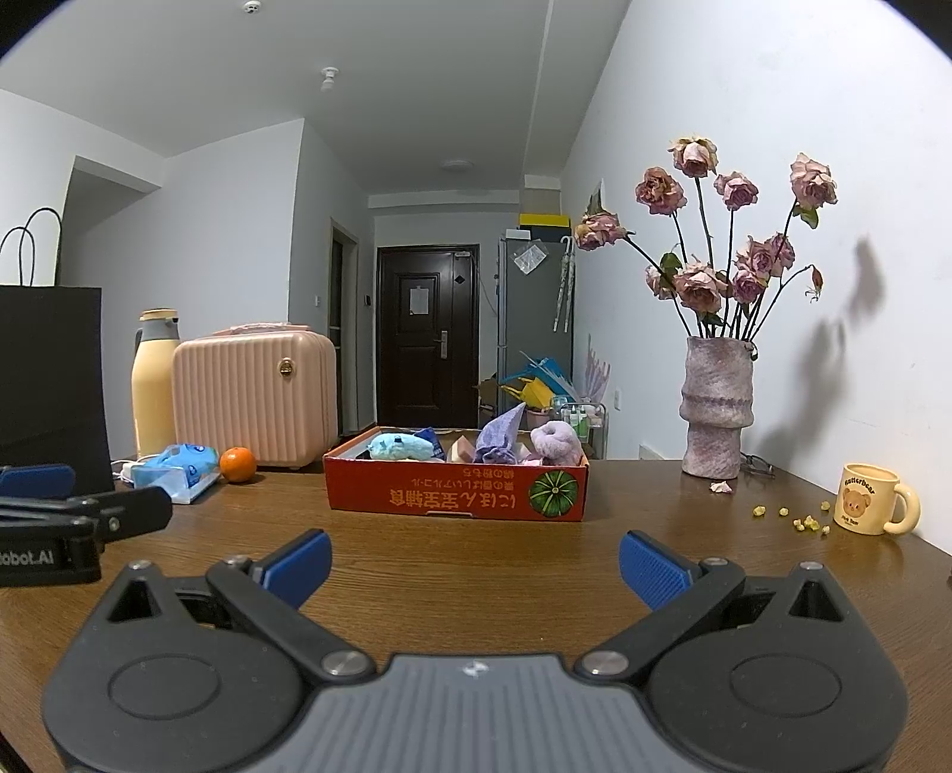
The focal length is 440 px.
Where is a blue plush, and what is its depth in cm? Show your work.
Location: (391, 446)
Endpoints: (369, 447), (433, 447)
Apparent size = 433 - 369 = 64 px
Real size ≈ 8.7 cm
Distance from the camera = focal length * real size / apparent size = 440 * 8.7 / 64 = 59.8 cm
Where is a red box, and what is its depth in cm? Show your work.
Location: (504, 492)
Endpoints: (323, 466), (586, 483)
Apparent size = sqrt((586 - 323)^2 + (483 - 466)^2) = 264 px
Real size ≈ 32.1 cm
Distance from the camera = focal length * real size / apparent size = 440 * 32.1 / 264 = 53.5 cm
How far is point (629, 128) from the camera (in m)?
1.526
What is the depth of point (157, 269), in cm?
262.9
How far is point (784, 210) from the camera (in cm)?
64.5
